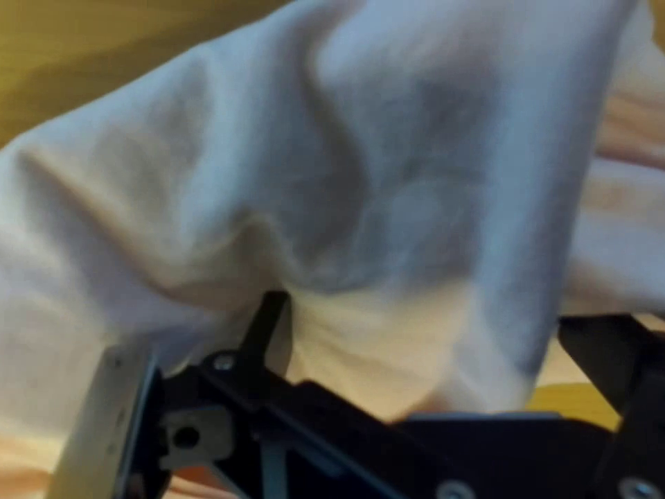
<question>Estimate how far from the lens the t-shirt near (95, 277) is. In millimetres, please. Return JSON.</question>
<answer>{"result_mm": 125}</answer>
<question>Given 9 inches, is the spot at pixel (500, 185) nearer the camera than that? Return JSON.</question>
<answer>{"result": true}</answer>
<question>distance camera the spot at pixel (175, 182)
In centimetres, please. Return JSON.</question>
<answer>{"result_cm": 12.2}</answer>
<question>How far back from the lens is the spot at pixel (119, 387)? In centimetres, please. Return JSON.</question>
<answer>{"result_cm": 9.9}</answer>
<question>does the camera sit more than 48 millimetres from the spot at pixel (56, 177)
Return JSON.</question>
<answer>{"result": true}</answer>
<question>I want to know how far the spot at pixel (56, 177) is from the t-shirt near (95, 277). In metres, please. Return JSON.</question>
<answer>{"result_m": 0.025}</answer>
